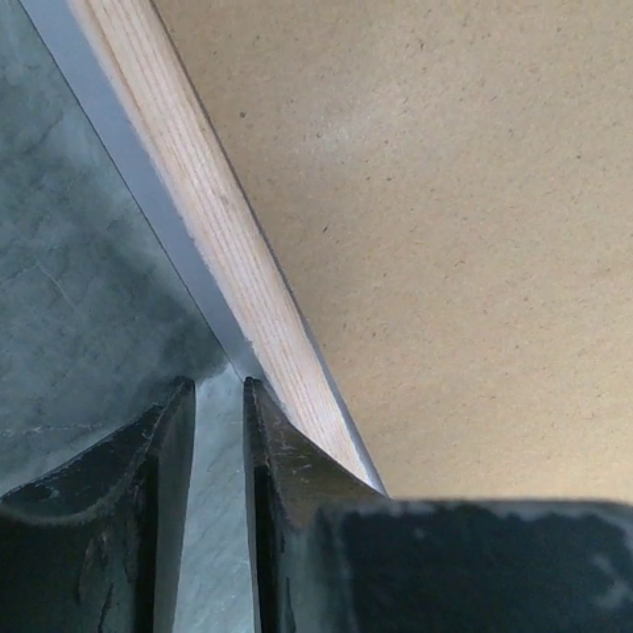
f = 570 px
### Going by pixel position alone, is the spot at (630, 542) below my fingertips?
Yes.

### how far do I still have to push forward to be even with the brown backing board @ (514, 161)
The remaining forward travel before the fingers are even with the brown backing board @ (514, 161) is 50 mm.

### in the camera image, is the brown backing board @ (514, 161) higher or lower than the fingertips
In the camera image, the brown backing board @ (514, 161) appears higher than the fingertips.

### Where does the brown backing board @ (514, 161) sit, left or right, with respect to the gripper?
Relative to my fingers, the brown backing board @ (514, 161) is on my right.

